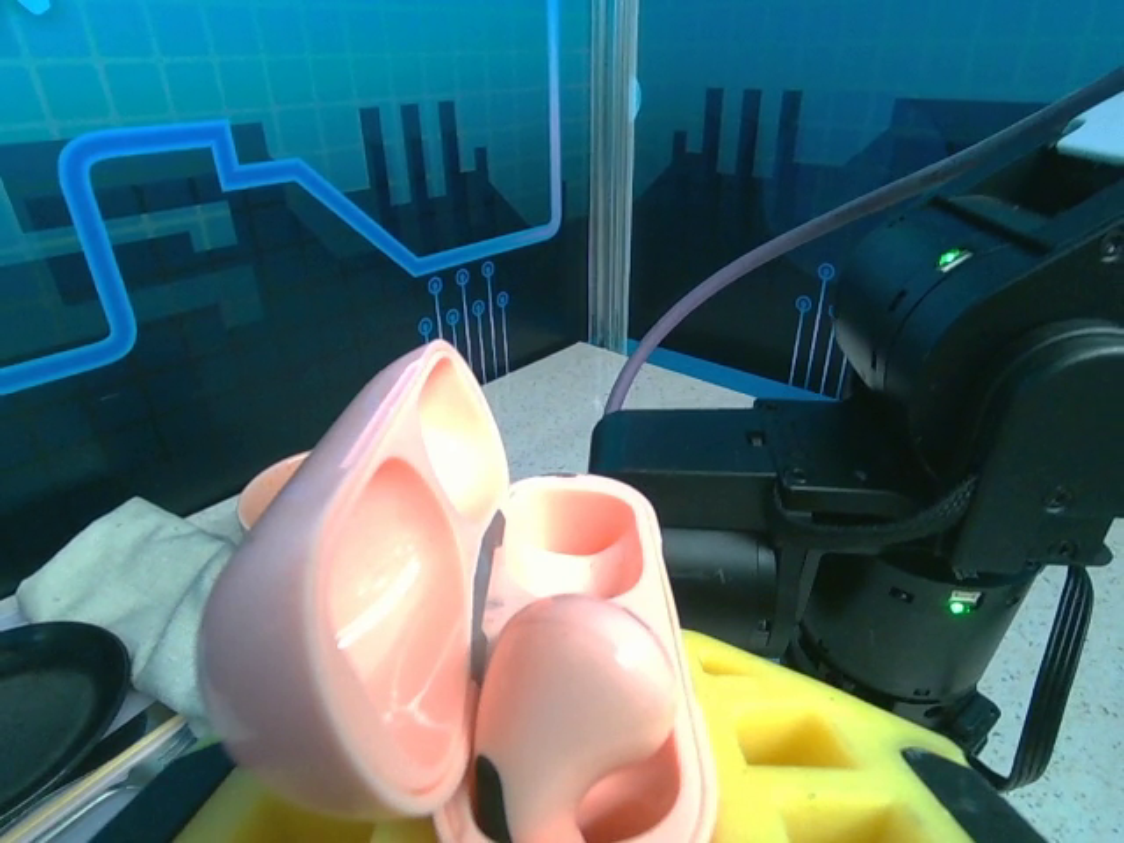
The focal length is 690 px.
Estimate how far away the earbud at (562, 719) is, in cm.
6.3
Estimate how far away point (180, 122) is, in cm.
48.2
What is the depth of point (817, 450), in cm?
18.2
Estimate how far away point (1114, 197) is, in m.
0.133
